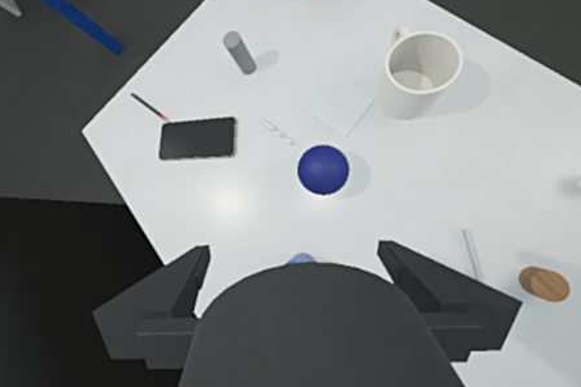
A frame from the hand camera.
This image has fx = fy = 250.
> Find: distance between gripper tips and the cylinder at [545, 284]. Tell me briefly.
About 32.4 cm.
> How far ahead of your fingertips is the cylinder at [240, 52], counting only the way the gripper faces? Tell me briefly.
About 31.4 cm along the axis.
> What is the depth gap between the gripper fingertips and the ball, along the approach direction only? Tell me briefly.
Estimated 17.4 cm.
